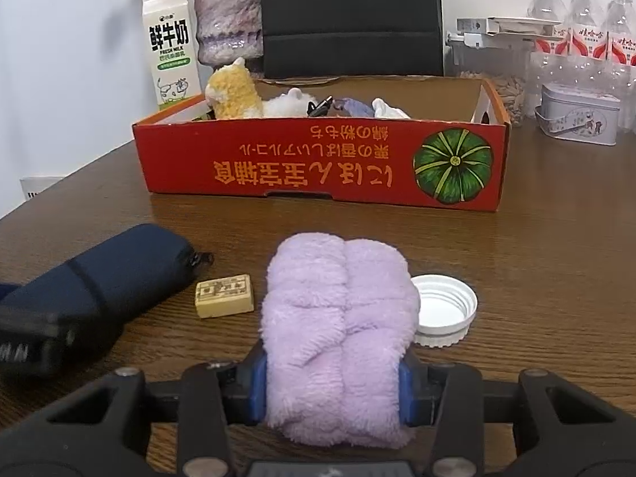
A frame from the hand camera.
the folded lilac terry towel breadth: 4.3cm
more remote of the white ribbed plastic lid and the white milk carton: The white milk carton
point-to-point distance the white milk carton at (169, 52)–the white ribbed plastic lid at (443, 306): 56.6cm
